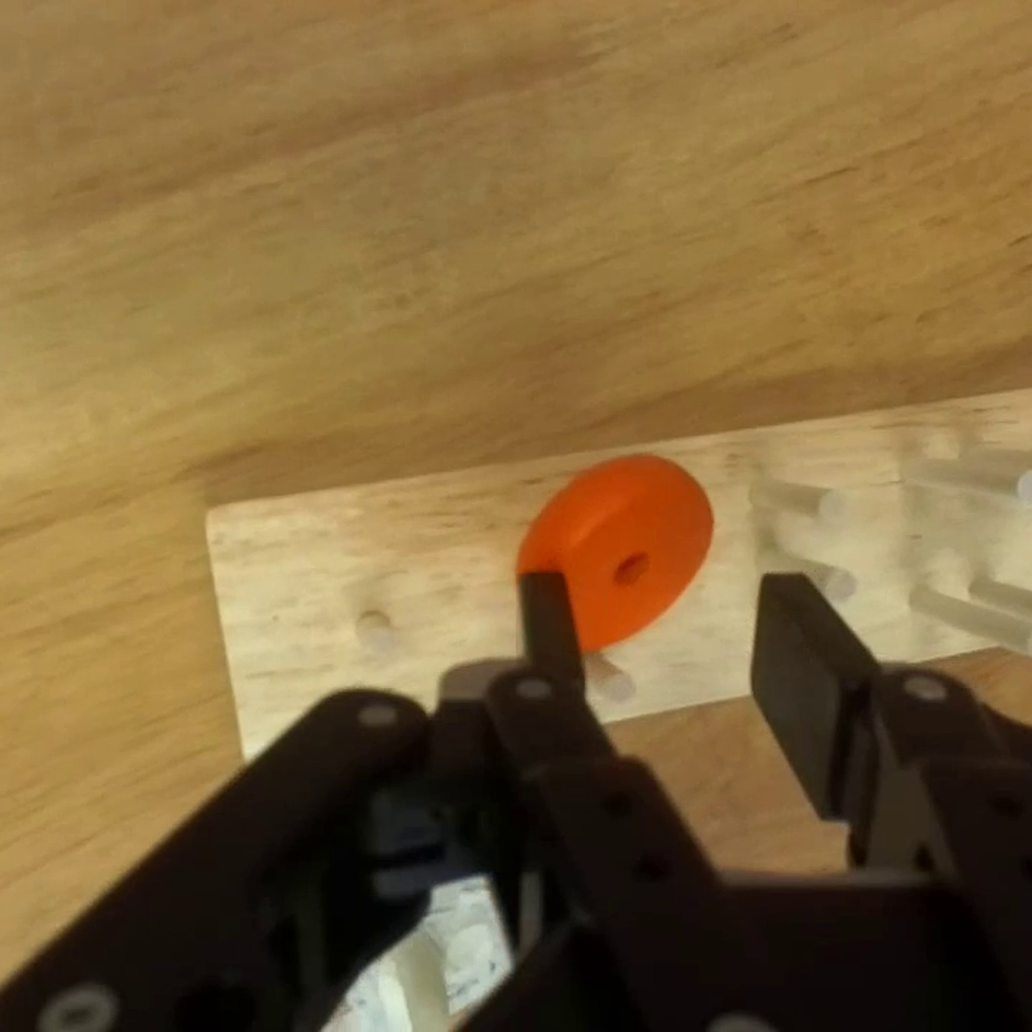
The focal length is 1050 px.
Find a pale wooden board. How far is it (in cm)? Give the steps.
Position in the image: (396, 546)
Edge pixels: (707, 435), (745, 692)
Apparent size = √((745 − 707)² + (692 − 435)²) = 260 px
True size ≈ 5.3 cm
Depth = focal length × true size ÷ apparent size = 1050 × 5.3 ÷ 260 = 21.4 cm
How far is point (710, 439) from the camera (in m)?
0.209
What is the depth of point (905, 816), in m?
0.105
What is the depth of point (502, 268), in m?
0.205
